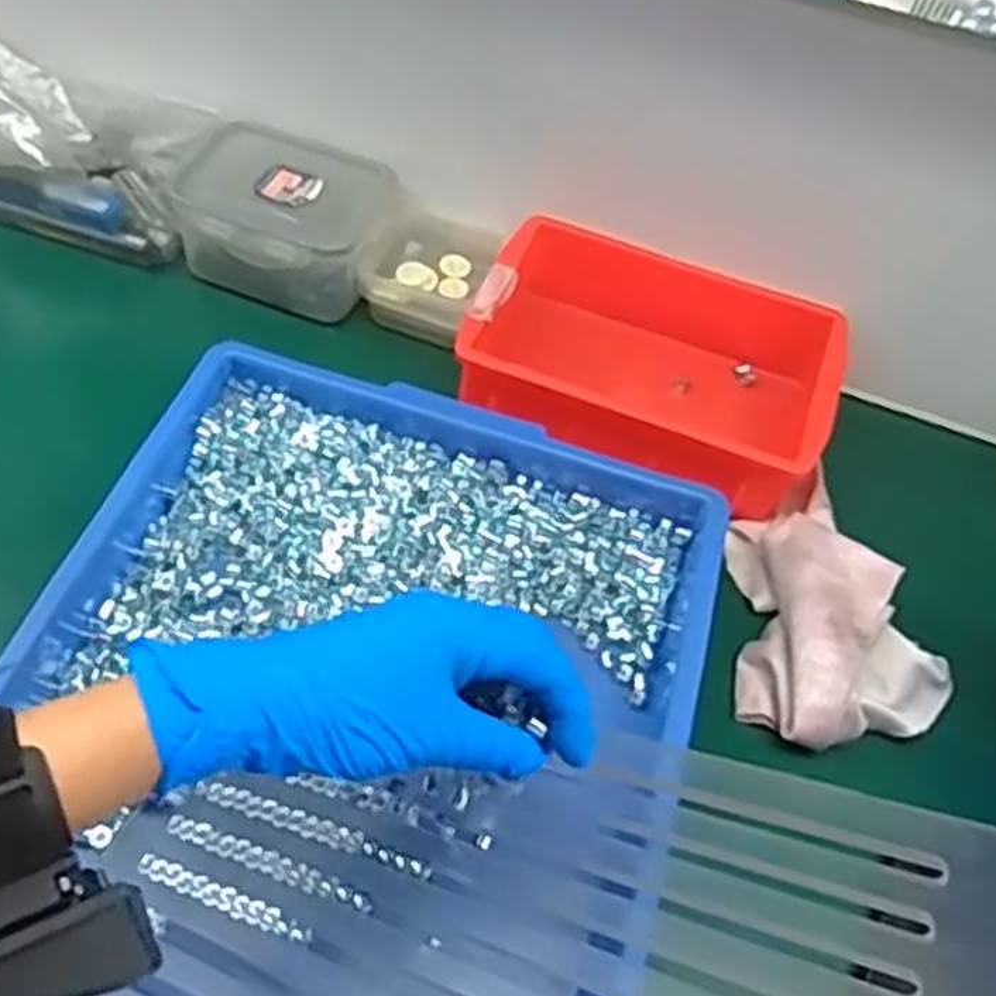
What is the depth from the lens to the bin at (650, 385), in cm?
61.3
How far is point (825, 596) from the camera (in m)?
0.51
